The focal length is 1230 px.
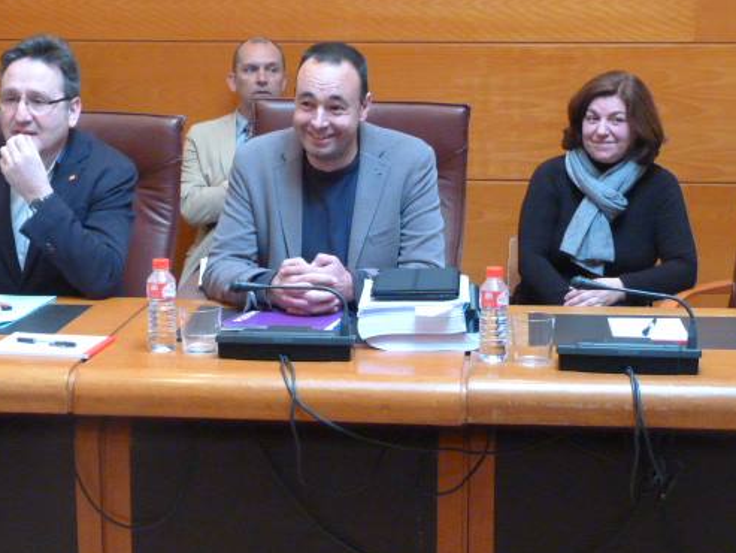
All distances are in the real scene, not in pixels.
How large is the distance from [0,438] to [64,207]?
666 millimetres

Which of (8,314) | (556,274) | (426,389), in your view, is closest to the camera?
(426,389)

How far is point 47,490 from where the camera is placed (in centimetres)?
201

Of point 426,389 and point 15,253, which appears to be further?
point 15,253

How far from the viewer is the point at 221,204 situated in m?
3.74

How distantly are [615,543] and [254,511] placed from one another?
58cm

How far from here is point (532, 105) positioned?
4118mm

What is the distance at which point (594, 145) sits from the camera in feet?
10.6

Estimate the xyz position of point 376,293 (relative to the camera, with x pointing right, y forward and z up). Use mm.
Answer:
(16, 2117, -30)

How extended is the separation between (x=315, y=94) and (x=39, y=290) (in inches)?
29.2

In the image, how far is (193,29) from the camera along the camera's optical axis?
418cm

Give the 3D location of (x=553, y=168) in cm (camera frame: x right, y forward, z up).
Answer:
(50, 331, 29)

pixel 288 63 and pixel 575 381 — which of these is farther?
pixel 288 63

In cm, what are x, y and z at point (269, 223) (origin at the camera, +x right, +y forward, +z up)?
(-21, 266, 11)

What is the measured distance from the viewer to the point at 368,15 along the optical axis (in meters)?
4.11

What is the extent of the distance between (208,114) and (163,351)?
7.40 ft

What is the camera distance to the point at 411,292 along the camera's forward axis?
2097mm

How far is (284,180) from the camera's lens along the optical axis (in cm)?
267

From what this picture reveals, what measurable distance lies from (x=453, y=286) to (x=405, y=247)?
57 cm

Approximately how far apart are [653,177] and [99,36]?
6.60 feet

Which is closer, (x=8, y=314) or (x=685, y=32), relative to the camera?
(x=8, y=314)

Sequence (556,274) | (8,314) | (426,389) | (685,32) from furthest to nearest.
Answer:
1. (685,32)
2. (556,274)
3. (8,314)
4. (426,389)

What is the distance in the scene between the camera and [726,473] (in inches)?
74.3
